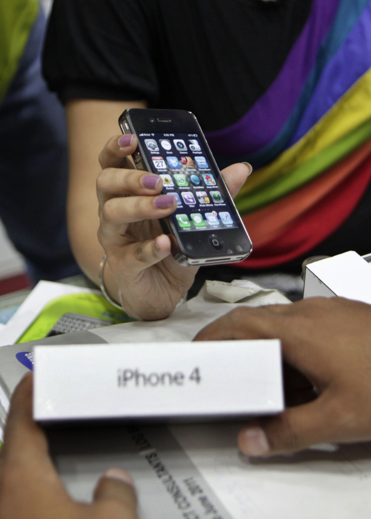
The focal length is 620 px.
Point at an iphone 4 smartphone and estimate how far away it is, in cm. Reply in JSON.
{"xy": [189, 184], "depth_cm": 42.1}
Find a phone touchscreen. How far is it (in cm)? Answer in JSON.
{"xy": [189, 181], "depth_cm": 42.3}
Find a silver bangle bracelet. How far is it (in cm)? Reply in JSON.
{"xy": [104, 287], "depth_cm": 51.0}
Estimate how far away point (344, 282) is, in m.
0.37
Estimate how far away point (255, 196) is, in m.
0.54
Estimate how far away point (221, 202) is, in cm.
42.8
